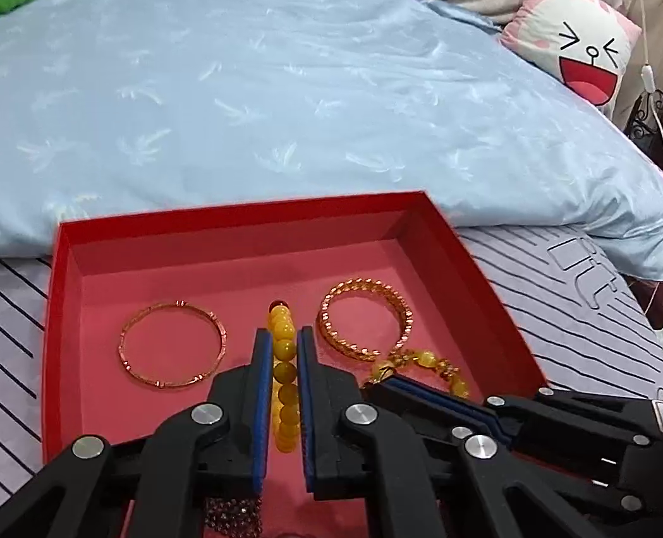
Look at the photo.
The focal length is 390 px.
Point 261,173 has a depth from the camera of ten inches.
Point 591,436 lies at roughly four inches from the camera.
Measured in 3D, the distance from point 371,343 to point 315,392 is six inches.
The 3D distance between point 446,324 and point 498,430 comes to five inches.
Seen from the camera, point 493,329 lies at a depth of nine inches.
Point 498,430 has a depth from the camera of five inches.
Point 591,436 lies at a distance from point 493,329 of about five inches.
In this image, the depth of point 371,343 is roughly nine inches.
